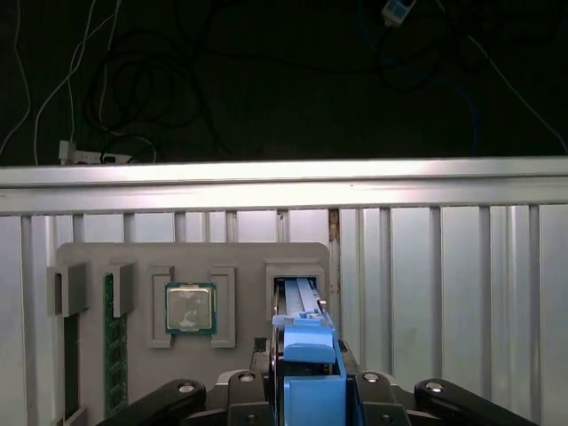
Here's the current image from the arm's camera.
Question: Is the disk nearer to the camera than the grey parts holder, or the other way round?
Answer: the disk

Question: How much is the width of the processor chip?
Answer: about 3.7 cm

Question: Estimate how far from the lens the processor chip is.
Answer: about 25.1 cm

